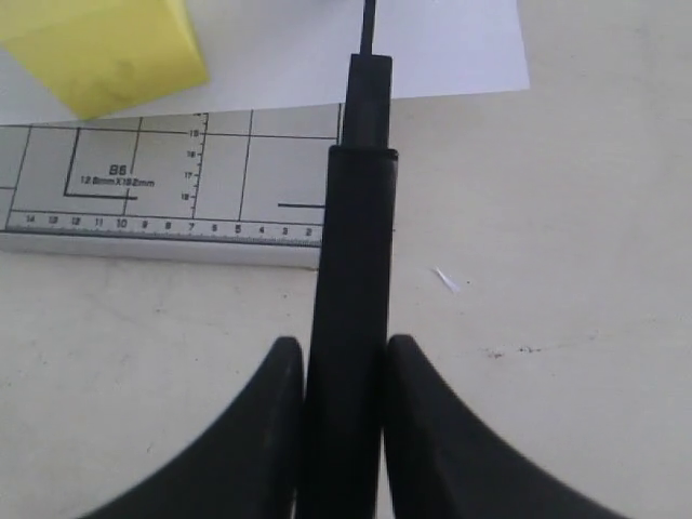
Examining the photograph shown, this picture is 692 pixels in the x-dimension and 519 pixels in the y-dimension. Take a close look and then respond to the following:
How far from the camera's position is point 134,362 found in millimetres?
246

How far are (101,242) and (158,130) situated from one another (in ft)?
0.221

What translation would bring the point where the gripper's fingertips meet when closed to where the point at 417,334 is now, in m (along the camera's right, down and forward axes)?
(0.034, 0.013, 0.122)

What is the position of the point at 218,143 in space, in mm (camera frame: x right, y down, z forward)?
(-54, -40, 233)

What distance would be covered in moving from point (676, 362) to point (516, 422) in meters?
0.075

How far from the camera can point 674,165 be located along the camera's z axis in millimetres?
258

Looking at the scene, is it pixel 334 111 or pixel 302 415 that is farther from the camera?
pixel 334 111

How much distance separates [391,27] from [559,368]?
18.8 centimetres

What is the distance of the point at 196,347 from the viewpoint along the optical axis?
0.246m

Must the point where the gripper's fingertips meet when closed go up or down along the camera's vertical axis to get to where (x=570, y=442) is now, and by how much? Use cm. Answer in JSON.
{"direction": "down", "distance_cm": 5.5}

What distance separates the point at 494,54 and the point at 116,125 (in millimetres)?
190

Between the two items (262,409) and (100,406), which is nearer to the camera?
(262,409)

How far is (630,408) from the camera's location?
22.9 centimetres

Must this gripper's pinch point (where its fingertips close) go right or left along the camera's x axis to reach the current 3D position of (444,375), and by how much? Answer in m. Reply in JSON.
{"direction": "right", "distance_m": 0.045}

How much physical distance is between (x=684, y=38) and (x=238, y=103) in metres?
0.230

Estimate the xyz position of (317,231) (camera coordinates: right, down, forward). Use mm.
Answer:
(-11, -2, 220)

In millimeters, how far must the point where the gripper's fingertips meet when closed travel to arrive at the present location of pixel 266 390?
34

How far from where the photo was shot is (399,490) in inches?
2.55

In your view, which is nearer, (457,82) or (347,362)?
(347,362)

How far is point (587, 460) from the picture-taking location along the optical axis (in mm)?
224

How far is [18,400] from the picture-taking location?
243 mm

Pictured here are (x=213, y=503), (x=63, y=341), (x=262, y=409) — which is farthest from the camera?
(x=63, y=341)

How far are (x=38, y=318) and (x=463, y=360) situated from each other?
0.199 metres

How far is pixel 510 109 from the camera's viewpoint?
271 millimetres

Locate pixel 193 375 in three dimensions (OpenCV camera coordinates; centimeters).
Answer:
(-6.8, 6.3, 24.2)

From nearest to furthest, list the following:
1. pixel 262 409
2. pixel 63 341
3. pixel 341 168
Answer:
pixel 262 409 < pixel 341 168 < pixel 63 341

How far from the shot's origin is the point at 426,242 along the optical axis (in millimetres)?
254
